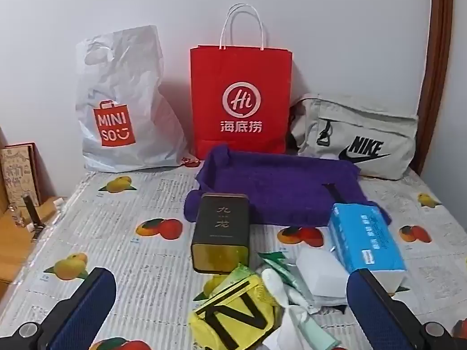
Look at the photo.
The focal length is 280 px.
Query: one word, left or right: which side of the white Miniso bag at pixel (124, 103) is the grey Nike bag at pixel (358, 135) on in the picture?
Result: right
Query: i need to know: does the purple towel tray at pixel (273, 180) go farther from the camera or closer to the camera when it's moved to the dark tin box at pixel (220, 234)?
Result: closer
Query: For the blue tissue pack at pixel (364, 239) to reach the location of the purple towel tray at pixel (273, 180), what distances along the camera's left/right, up/down and forward/back are needed? Use millimetres.
Result: left 107, up 95, forward 233
Query: On the screen, which way vertically is the purple towel tray at pixel (273, 180) from the dark tin box at pixel (220, 234)? Up or down?
Result: up
Query: To be placed on the white glove, does the white sponge block at pixel (320, 270) have to go down or up in the frame?
Result: down
